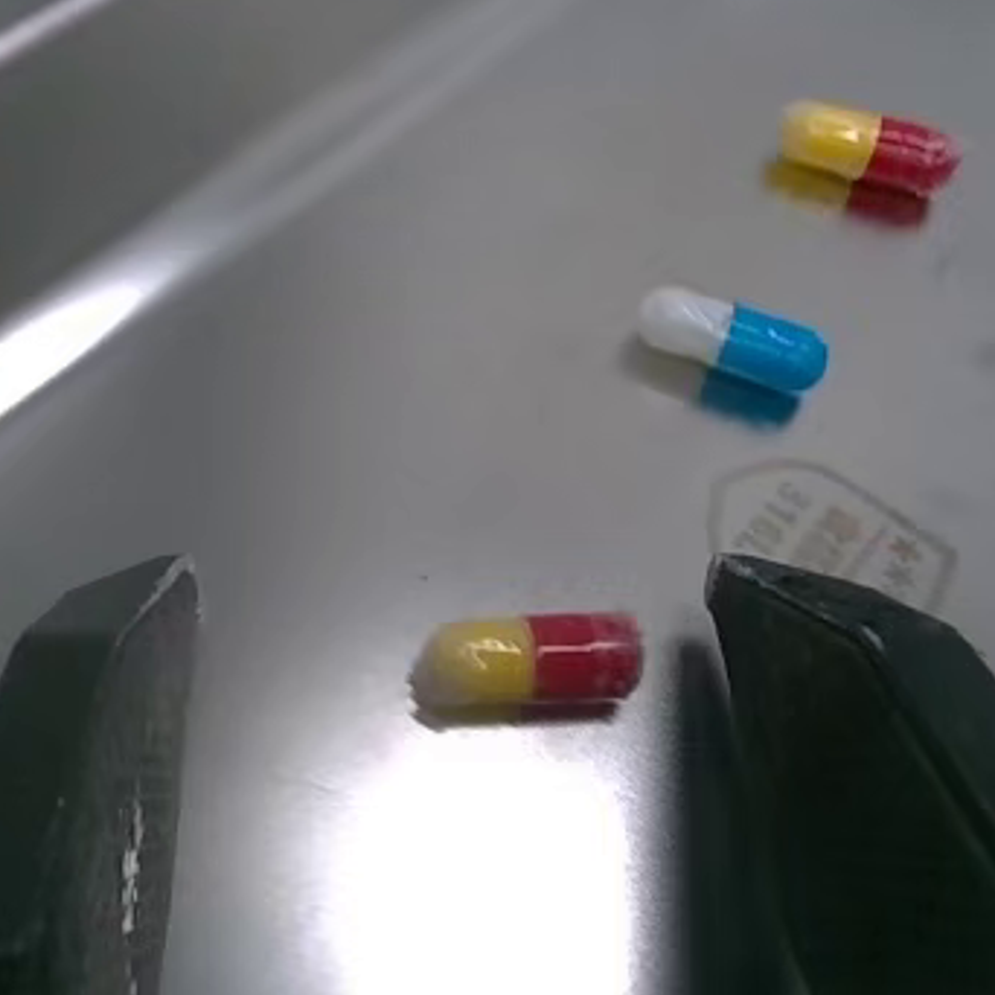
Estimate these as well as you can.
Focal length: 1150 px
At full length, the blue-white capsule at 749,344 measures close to 2.0 cm.
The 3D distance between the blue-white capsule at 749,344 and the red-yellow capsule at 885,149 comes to 3.9 cm.
